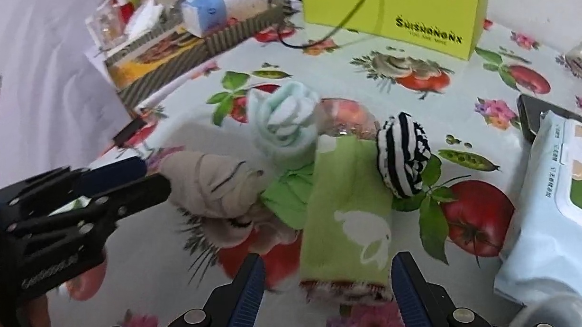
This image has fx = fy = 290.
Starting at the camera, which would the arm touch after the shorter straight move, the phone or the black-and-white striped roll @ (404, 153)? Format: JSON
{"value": "the black-and-white striped roll"}
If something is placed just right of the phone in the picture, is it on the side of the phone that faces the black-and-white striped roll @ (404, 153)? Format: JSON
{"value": "no"}
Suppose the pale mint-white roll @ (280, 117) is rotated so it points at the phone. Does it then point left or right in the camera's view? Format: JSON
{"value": "right"}
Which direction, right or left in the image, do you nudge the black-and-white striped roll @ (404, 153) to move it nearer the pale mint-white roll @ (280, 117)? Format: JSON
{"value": "left"}
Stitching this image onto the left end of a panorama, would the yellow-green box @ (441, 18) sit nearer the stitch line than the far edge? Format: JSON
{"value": "yes"}
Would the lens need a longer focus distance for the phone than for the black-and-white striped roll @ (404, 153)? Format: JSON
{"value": "yes"}
